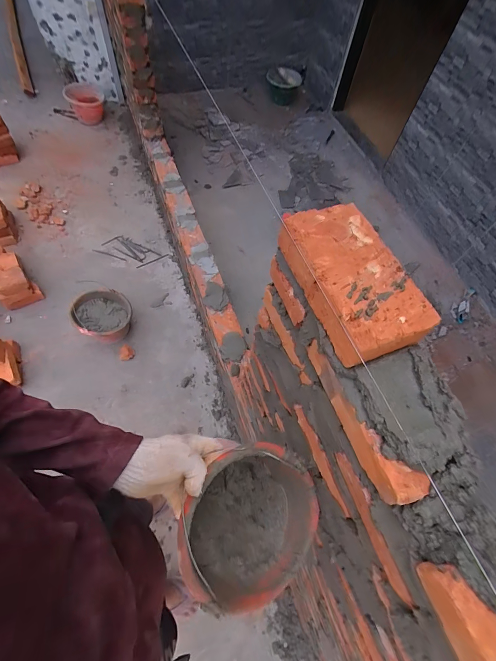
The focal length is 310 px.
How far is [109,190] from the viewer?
1814 mm

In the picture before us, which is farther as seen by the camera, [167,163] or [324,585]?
[167,163]

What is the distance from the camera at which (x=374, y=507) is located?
0.36m

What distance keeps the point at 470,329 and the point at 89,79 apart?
2.82m

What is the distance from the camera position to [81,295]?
1.39 metres

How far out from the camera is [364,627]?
50.5cm

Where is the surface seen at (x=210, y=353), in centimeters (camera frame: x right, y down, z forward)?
(-17.5, 10.7, 144.7)

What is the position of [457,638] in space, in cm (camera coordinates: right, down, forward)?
(18.6, 27.4, 27.9)

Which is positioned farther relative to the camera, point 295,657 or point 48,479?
point 295,657

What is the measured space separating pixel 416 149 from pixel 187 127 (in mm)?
1436

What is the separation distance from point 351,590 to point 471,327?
1538 millimetres

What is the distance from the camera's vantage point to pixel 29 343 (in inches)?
56.70

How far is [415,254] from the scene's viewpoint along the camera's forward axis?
191.6 centimetres

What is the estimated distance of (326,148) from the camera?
7.433 feet

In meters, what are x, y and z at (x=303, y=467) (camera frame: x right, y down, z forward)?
(0.085, 0.211, 0.482)

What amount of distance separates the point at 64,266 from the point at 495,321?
2.25m

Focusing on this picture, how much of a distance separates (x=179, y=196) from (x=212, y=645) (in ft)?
5.81

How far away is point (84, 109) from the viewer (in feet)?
6.86

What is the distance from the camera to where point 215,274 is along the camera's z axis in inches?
52.25

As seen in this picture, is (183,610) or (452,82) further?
(452,82)

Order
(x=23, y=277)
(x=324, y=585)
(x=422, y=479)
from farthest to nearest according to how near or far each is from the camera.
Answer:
(x=23, y=277), (x=324, y=585), (x=422, y=479)

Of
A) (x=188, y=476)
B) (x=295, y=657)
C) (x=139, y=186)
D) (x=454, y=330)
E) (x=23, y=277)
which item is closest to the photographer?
(x=188, y=476)

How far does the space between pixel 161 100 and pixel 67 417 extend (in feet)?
7.74
